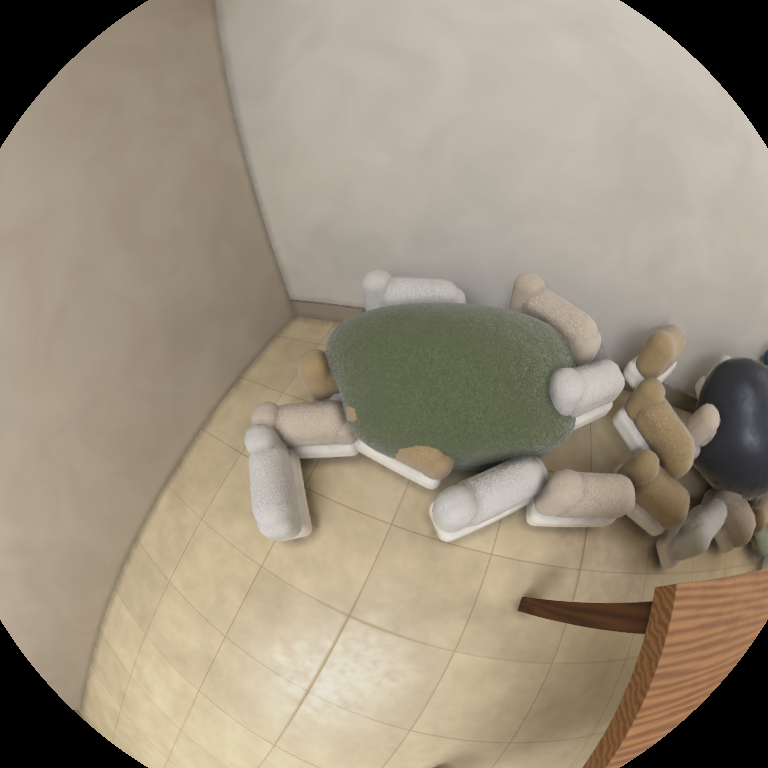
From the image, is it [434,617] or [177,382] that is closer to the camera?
[434,617]

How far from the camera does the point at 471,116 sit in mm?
580

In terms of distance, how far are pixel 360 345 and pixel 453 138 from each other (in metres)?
0.845

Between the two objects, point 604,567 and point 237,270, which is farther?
point 237,270

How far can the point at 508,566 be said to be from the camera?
72.9 cm

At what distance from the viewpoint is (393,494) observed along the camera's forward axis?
96.4 centimetres

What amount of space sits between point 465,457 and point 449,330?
0.386 m

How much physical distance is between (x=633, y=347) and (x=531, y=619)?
1.277 m

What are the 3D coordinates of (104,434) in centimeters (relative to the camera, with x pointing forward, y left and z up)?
(69.3, 117.5, -21.2)

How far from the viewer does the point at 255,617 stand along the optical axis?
661 mm

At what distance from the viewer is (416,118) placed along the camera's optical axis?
0.651 meters

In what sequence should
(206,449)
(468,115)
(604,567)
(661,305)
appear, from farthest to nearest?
(206,449) → (661,305) → (604,567) → (468,115)

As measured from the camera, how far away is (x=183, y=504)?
3.159 ft

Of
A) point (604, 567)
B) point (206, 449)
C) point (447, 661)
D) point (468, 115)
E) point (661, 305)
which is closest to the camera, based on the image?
point (447, 661)

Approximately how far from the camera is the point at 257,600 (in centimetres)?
70.8

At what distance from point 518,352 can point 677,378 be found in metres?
1.257

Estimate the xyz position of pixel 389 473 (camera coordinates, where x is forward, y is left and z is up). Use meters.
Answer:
(1.021, -0.021, -0.349)

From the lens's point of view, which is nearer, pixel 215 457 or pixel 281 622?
pixel 281 622

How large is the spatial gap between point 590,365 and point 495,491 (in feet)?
1.732

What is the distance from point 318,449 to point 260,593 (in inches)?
24.90

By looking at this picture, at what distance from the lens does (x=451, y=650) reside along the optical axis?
1.847 feet

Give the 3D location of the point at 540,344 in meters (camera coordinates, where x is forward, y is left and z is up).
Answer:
(0.719, -0.471, 0.119)

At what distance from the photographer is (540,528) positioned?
793 mm
